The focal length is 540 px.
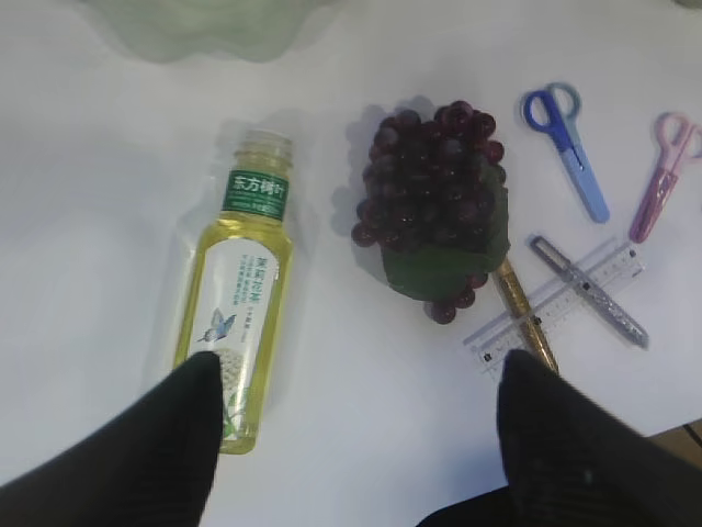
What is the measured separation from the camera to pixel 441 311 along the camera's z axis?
0.40 m

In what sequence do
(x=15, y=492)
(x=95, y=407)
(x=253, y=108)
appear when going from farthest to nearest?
(x=253, y=108) > (x=95, y=407) > (x=15, y=492)

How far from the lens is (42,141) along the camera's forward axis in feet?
1.20

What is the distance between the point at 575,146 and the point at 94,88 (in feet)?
1.20

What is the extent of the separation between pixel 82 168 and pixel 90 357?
12.7 cm

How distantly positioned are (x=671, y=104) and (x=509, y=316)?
238mm

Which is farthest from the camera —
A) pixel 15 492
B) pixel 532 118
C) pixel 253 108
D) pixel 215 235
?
pixel 532 118

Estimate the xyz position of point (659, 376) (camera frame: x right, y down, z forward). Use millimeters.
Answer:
(254, 107, 449)

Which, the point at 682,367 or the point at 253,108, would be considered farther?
the point at 682,367

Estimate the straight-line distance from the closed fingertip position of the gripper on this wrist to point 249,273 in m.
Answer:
0.22

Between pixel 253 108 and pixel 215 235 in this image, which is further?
pixel 253 108

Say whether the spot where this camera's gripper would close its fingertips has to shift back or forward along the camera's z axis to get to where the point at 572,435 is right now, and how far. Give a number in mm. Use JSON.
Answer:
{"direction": "back", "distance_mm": 34}

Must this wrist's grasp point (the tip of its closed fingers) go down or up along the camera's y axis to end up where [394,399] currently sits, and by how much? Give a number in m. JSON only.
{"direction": "down", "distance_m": 0.082}

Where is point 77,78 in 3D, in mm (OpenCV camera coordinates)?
(-188, -115, 374)

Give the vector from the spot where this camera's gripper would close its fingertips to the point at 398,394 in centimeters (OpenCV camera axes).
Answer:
(3.3, 7.9, 28.3)

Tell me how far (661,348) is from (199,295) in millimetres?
375

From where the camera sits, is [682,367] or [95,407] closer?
[95,407]

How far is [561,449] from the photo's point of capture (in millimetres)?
90

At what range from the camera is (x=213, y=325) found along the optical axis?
12.68 inches

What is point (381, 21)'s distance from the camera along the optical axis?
42.3 cm

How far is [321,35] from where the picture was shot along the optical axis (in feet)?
1.35

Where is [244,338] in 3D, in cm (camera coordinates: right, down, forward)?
(-6.5, 5.6, 32.5)

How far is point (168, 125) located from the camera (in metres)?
0.38

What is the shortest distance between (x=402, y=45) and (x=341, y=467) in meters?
0.32

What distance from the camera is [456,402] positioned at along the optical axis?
0.41 metres

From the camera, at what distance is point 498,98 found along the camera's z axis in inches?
17.25

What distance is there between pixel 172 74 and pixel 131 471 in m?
0.36
